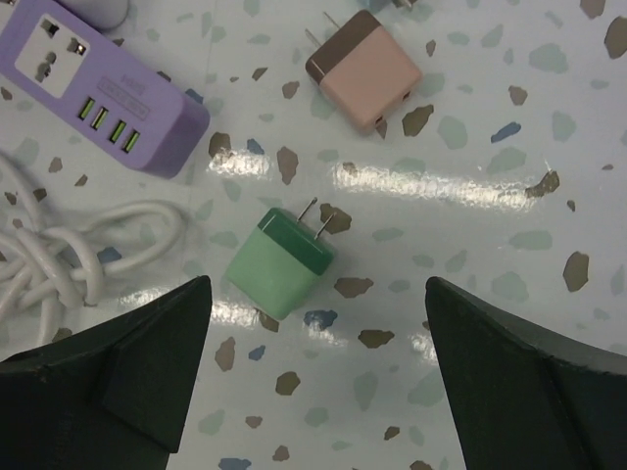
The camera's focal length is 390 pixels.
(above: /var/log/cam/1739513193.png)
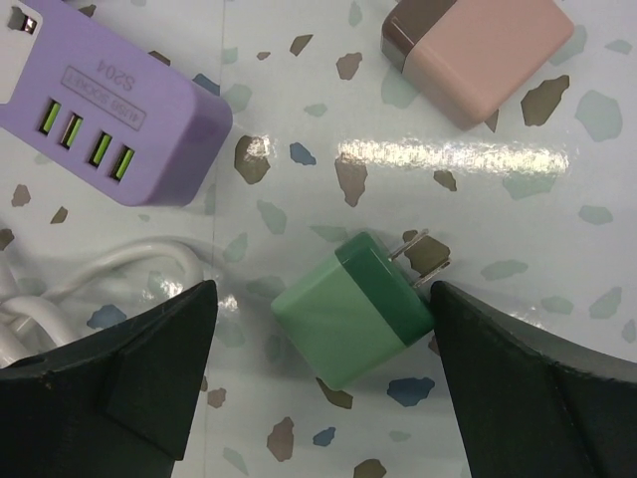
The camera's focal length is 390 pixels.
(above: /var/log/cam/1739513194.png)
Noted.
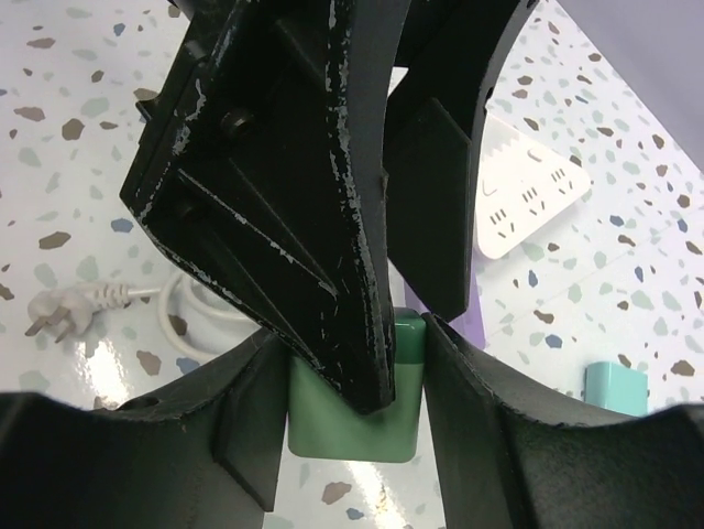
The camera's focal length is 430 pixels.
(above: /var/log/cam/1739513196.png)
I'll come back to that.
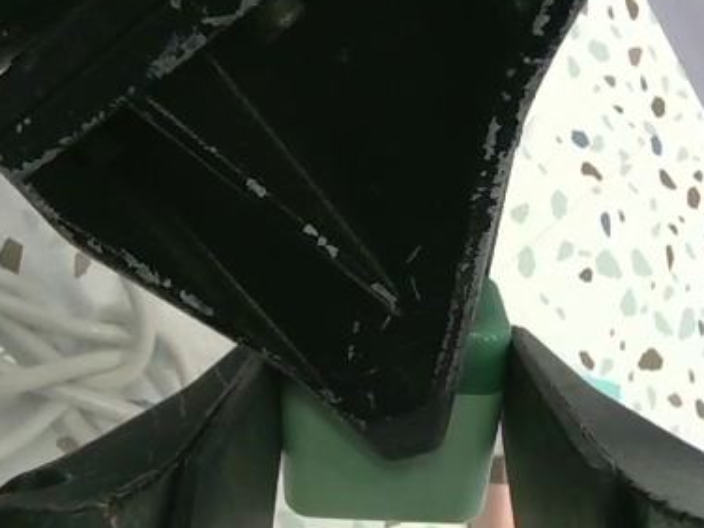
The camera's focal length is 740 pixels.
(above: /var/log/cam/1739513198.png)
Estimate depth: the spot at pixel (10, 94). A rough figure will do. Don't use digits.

eight centimetres

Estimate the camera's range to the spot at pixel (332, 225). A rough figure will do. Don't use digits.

ten centimetres

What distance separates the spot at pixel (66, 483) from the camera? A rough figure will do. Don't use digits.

seven centimetres

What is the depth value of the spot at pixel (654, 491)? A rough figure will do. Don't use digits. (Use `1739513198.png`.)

seven centimetres

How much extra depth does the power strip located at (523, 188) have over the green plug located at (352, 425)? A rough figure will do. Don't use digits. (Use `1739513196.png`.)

twenty-four centimetres

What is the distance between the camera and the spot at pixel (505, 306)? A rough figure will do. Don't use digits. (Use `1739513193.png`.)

twenty centimetres

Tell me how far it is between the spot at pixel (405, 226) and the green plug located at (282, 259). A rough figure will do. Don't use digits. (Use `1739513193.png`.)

seven centimetres

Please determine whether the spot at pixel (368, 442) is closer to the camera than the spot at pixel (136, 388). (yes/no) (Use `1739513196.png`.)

yes

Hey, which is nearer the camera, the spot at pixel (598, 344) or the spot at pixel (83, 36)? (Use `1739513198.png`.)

the spot at pixel (83, 36)

